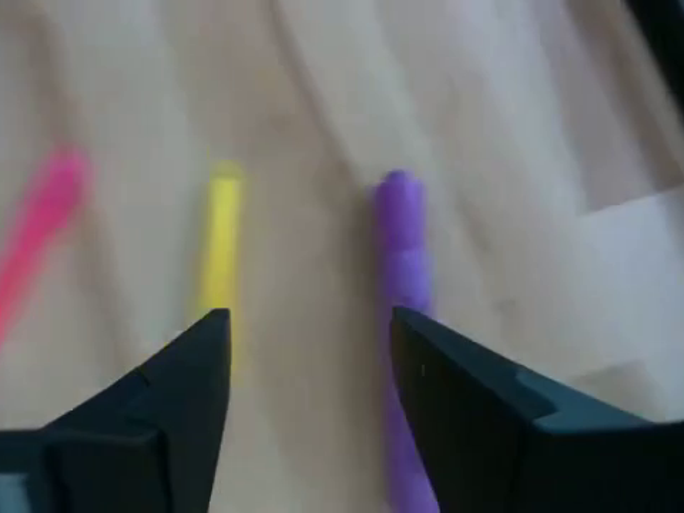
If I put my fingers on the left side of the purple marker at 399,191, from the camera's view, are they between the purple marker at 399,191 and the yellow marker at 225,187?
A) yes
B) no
A

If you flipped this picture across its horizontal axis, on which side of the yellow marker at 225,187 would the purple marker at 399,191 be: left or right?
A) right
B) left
A

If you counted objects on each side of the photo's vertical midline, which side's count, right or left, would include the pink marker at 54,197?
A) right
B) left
B

